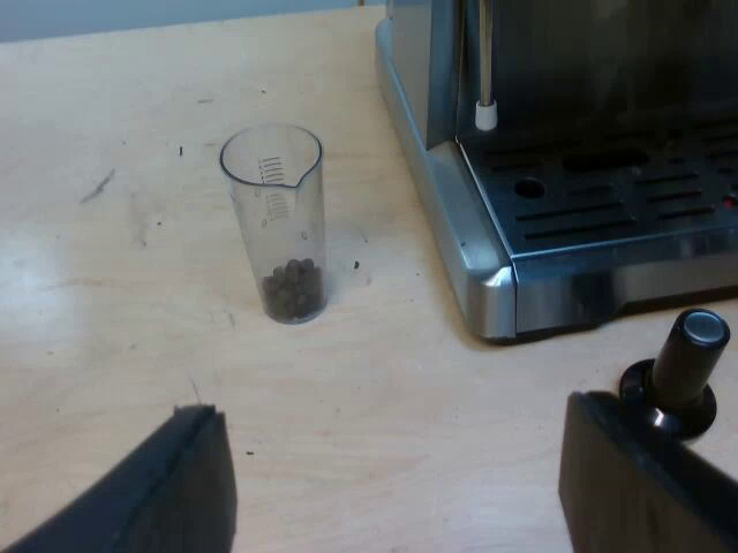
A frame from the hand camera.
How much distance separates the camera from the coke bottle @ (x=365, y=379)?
Not in the image.
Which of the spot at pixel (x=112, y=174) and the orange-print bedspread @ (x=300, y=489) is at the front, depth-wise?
Not visible.
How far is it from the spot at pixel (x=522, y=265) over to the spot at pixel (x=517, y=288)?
13 millimetres.
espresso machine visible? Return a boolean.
True
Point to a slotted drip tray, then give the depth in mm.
(x=623, y=196), 413 millimetres
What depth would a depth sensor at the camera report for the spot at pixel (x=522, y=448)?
365 millimetres.
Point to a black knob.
(x=683, y=369)
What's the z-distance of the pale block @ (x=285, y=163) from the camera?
No pale block visible.
